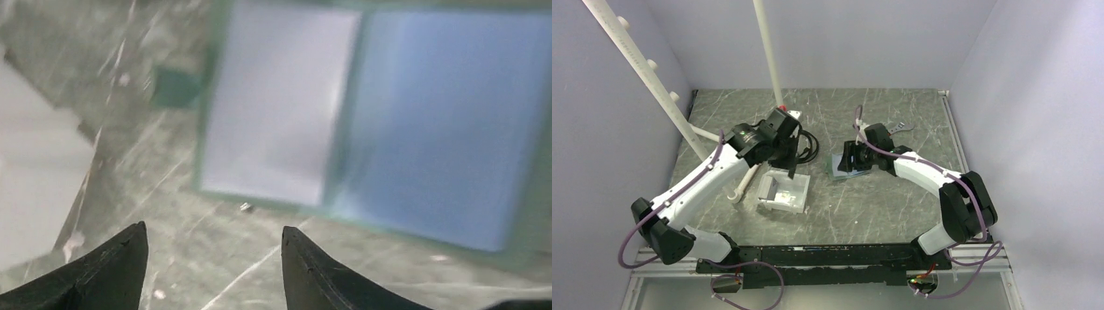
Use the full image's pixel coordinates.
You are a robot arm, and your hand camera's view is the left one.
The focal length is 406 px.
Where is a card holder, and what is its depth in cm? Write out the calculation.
Position in the image: (385, 120)
Edge pixels: (214, 64), (542, 135)
Apparent size = sqrt((542 - 214)^2 + (135 - 64)^2) = 336 px
Actual size ≈ 13.9 cm
Depth = focal length * actual size / apparent size = 406 * 13.9 / 336 = 16.8 cm
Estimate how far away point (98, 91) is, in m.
0.267
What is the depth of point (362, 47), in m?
0.183
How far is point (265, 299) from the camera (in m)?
0.235
